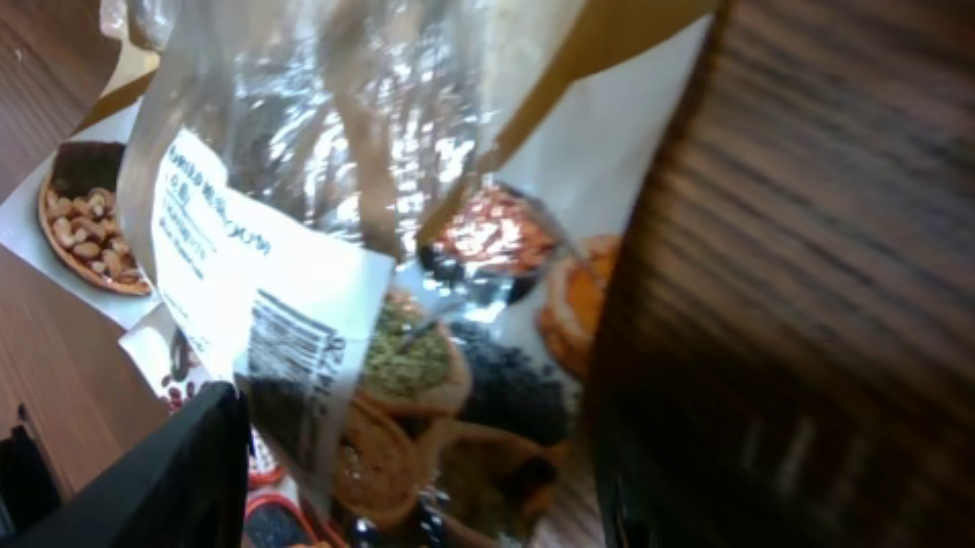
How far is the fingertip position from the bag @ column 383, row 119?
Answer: The gap is 4.5 centimeters.
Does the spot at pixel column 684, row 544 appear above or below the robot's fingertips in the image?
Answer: In the image, the spot at pixel column 684, row 544 is below the robot's fingertips.
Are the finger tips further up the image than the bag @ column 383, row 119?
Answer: No.
